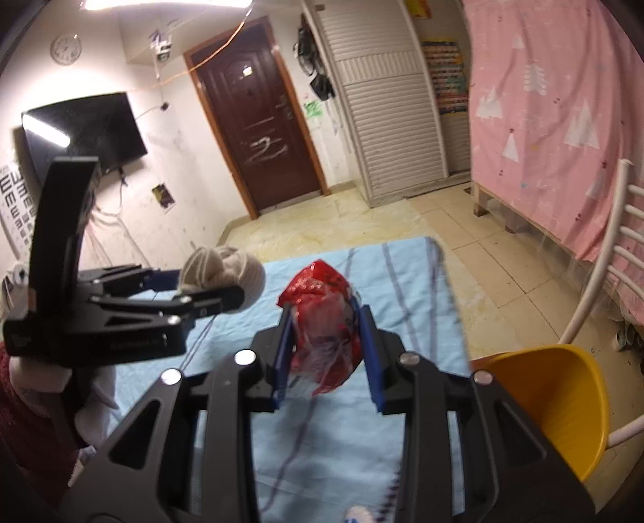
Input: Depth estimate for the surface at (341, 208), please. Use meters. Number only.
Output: 2.21
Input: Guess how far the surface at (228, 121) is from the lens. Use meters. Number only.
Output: 2.10
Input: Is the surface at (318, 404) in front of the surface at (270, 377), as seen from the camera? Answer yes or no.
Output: no
